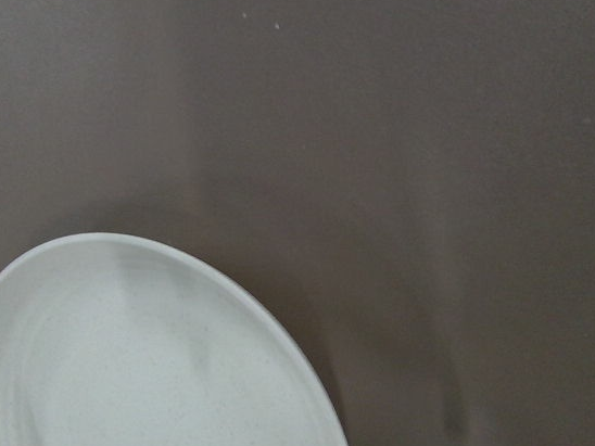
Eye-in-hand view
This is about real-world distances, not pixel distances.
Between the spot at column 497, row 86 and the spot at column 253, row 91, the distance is 3 in.
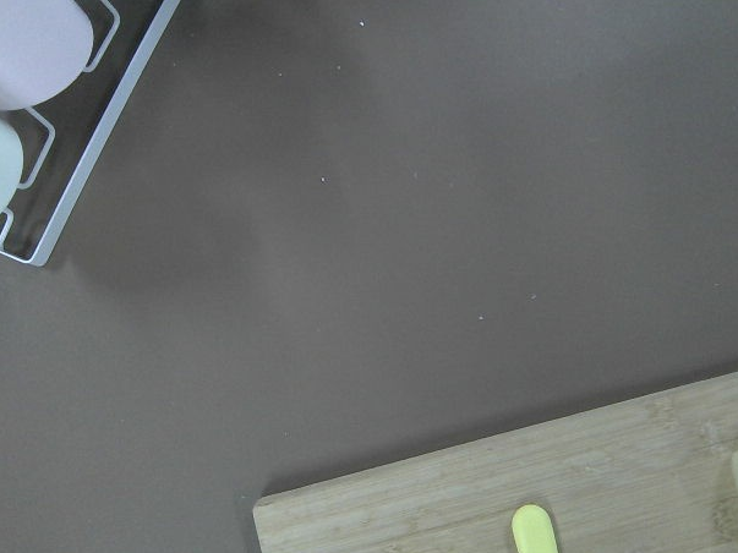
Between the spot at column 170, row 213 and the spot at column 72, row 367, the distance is 4 in.
